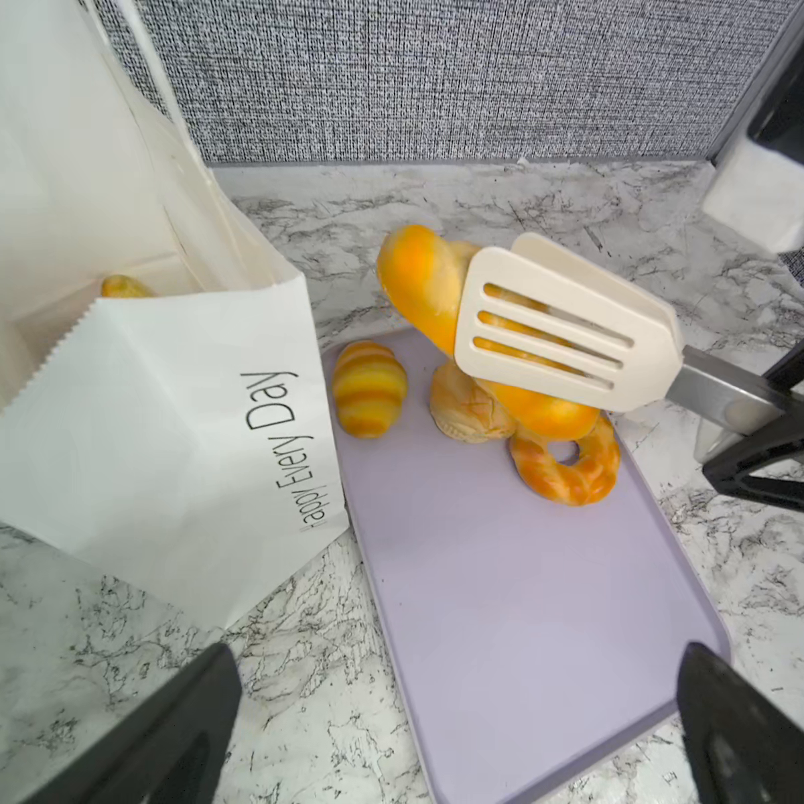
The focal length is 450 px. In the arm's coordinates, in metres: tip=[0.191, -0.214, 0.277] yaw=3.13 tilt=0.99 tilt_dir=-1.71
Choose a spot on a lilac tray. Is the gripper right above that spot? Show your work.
Lilac tray: pixel (543, 607)
Spot straight below the gripper: (378, 679)
Offset right in the picture ~ 0.130 m
Offset up in the picture ~ 0.048 m
Picture right, in the arm's axes = (cos(yaw), sin(yaw)) = (cos(3.13), sin(3.13)) = (-1.000, 0.012)
Picture up, in the arm's axes = (-sin(yaw), cos(yaw)) = (-0.012, -1.000)
Move = offset right * picture right + offset up * picture up = 0.130 * (-1.000, 0.012) + 0.048 * (-0.012, -1.000) = (-0.131, -0.046) m
New position = tip + move = (0.191, -0.214) + (-0.131, -0.046) = (0.060, -0.260) m
Distance to move = sqrt((-0.131)**2 + (-0.046)**2) = 0.139 m
Lined up (within 0.02 m)? 0.139 >= 0.02, so no
